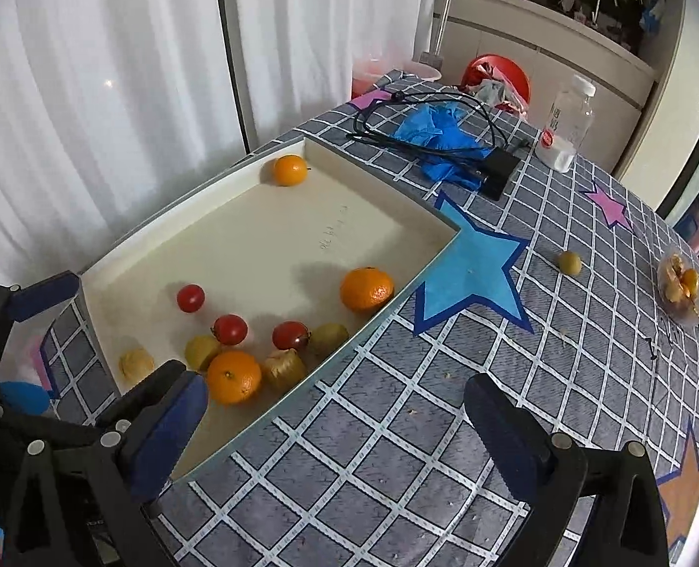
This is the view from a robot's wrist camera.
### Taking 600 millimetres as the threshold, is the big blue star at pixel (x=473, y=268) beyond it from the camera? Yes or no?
No

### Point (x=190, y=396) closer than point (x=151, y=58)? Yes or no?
Yes

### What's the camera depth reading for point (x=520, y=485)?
Close to 62 millimetres.

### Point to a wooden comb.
This image doesn't seem to have a wooden comb in it.

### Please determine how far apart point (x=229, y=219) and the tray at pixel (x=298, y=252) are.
Around 84 millimetres.

